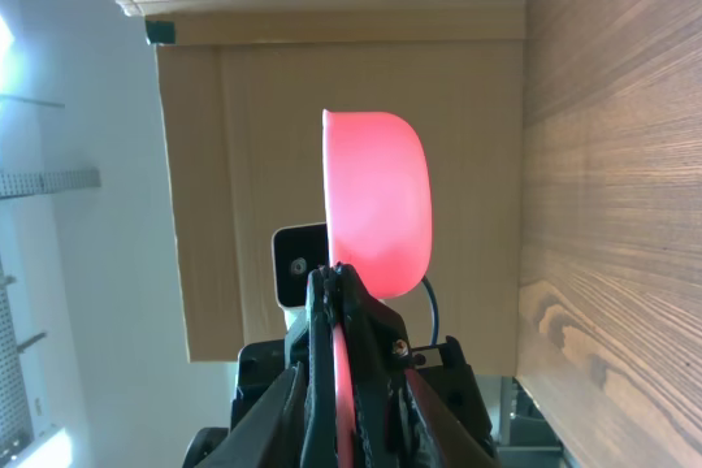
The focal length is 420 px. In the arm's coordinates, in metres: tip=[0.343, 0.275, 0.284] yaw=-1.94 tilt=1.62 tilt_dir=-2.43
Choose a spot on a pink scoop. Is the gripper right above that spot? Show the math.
Pink scoop: pixel (377, 190)
Spot straight below the gripper: (350, 388)
Error right in the image ~ 0.044 m
Error up in the image ~ -0.053 m, ignoring height (the point only appears above the landing spot because of the viewpoint)
Image right, in the arm's axes = (cos(yaw), sin(yaw)) = (cos(-1.94), sin(-1.94)) = (-0.361, -0.933)
Image up, in the arm's axes = (-sin(yaw), cos(yaw)) = (0.933, -0.361)
Move = error right * image right + error up * image up = 0.044 * (-0.361, -0.933) + (-0.053) * (0.933, -0.361) = (-0.065, -0.022) m
Target = tip + move = (0.343, 0.275) + (-0.065, -0.022) = (0.278, 0.253) m
Distance to move = sqrt((-0.065)**2 + (-0.022)**2) = 0.069 m
Lined up (within 0.02 m)? 0.069 >= 0.02, so no
